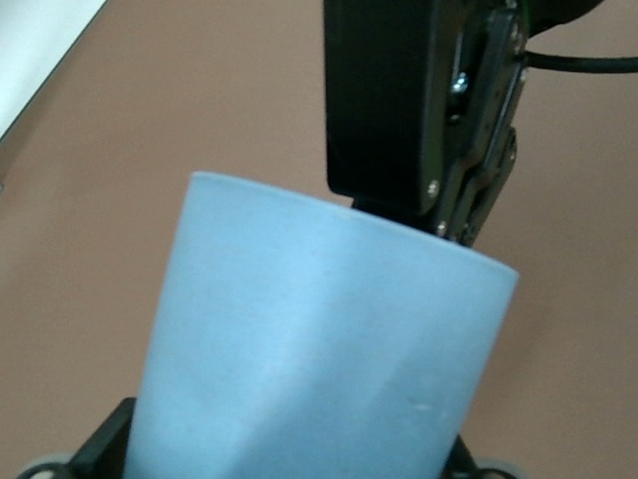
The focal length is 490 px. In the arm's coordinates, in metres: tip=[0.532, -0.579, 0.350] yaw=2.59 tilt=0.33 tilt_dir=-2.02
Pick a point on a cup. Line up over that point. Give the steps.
Cup: at (308, 381)
Going straight down, the gripper lands at: (281, 431)
Error right in the image ≈ 0.015 m
Error up in the image ≈ 0.018 m
Image right, in the arm's axes = (cos(yaw), sin(yaw)) = (cos(2.59), sin(2.59)) = (-0.852, 0.524)
Image up, in the arm's axes = (-sin(yaw), cos(yaw)) = (-0.524, -0.852)
Move = error right * image right + error up * image up = 0.015 * (-0.852, 0.524) + 0.018 * (-0.524, -0.852) = (-0.022, -0.007) m
New position = tip + move = (0.532, -0.579) + (-0.022, -0.007) = (0.510, -0.586) m
Distance to move = sqrt((-0.022)^2 + (-0.007)^2) = 0.023 m
Lined up to begin with (within 0.02 m)? 0.023 >= 0.02, so no
